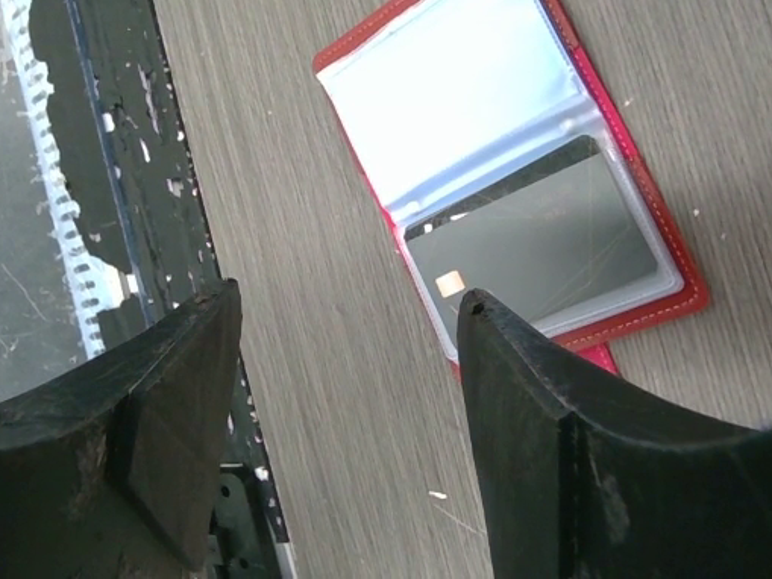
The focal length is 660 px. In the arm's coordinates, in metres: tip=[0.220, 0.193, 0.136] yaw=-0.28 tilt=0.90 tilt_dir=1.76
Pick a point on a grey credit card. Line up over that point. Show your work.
Grey credit card: at (539, 241)
Going straight down, the gripper lands at: (501, 243)
Gap right in the picture ≈ 0.014 m
Gap up in the picture ≈ 0.002 m
Picture right, in the arm's axes = (cos(yaw), sin(yaw)) = (cos(-0.28), sin(-0.28)) = (0.961, -0.276)
Picture up, in the arm's axes = (-sin(yaw), cos(yaw)) = (0.276, 0.961)
Move = gap right × picture right + gap up × picture up = 0.014 × (0.961, -0.276) + 0.002 × (0.276, 0.961) = (0.014, -0.002) m
New position = tip + move = (0.220, 0.193) + (0.014, -0.002) = (0.234, 0.191) m
Distance to move = √(0.014² + (-0.002)²) = 0.014 m
Lined up before the move (within 0.02 m)? 0.014 < 0.02, so yes
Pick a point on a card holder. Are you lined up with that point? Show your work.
Card holder: at (502, 169)
Going straight down, the gripper lands at: (501, 243)
Gap right in the picture ≈ -0.001 m
Gap up in the picture ≈ 0.028 m
Picture right, in the arm's axes = (cos(yaw), sin(yaw)) = (cos(-0.28), sin(-0.28)) = (0.961, -0.276)
Picture up, in the arm's axes = (-sin(yaw), cos(yaw)) = (0.276, 0.961)
Move = gap right × picture right + gap up × picture up = -0.001 × (0.961, -0.276) + 0.028 × (0.276, 0.961) = (0.007, 0.027) m
New position = tip + move = (0.220, 0.193) + (0.007, 0.027) = (0.227, 0.220) m
Distance to move = √(0.007² + 0.027²) = 0.028 m
Lined up (within 0.02 m)? 0.028 ≥ 0.02, so no
